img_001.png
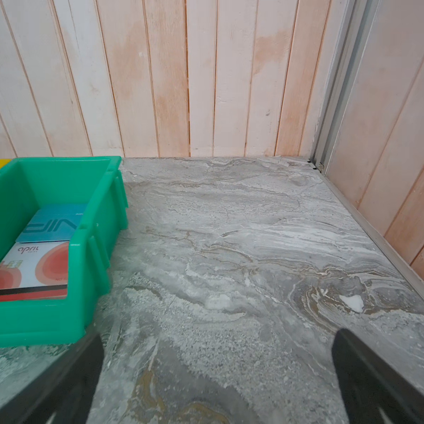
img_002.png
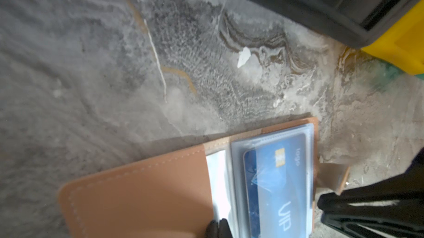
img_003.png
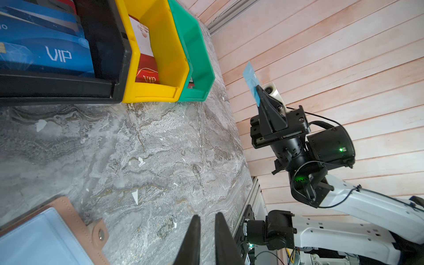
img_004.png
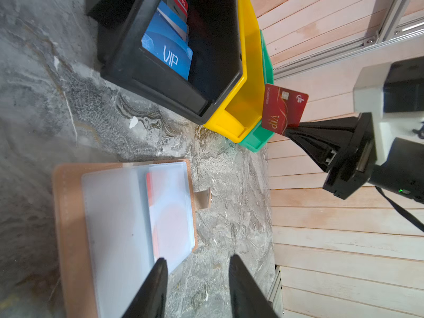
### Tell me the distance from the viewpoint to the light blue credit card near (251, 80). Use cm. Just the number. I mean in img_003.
24.9

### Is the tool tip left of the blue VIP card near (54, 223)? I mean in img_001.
no

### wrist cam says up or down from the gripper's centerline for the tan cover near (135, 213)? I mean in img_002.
up

